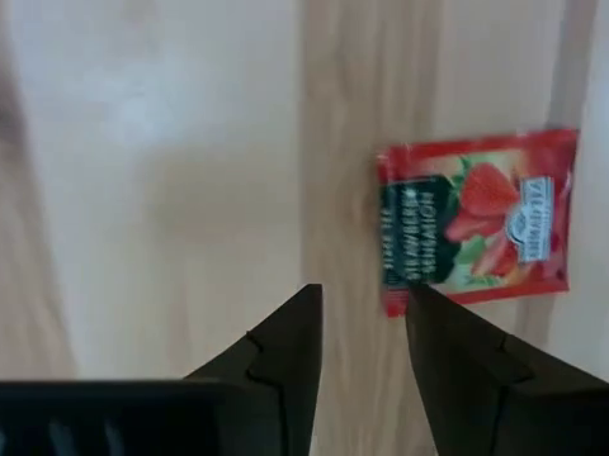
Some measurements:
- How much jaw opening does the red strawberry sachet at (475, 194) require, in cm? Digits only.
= 7.4
